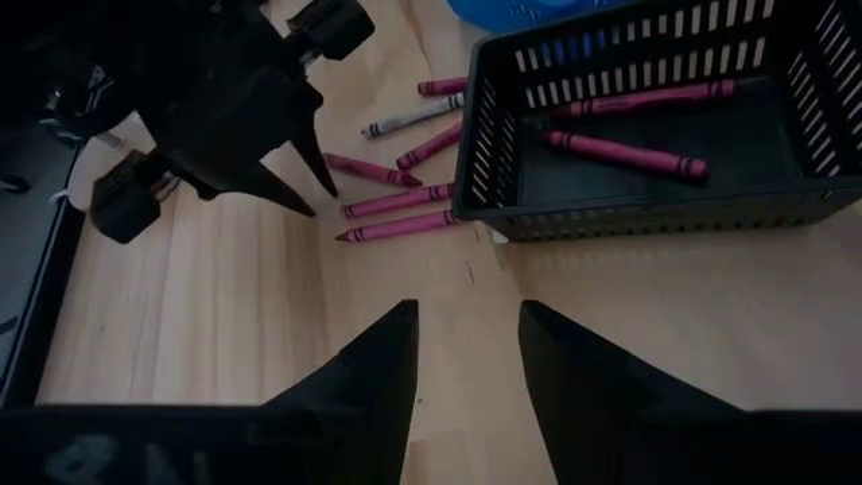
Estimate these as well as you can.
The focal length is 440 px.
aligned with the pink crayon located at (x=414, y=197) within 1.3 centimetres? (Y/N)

N

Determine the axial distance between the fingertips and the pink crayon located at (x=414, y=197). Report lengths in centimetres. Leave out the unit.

17

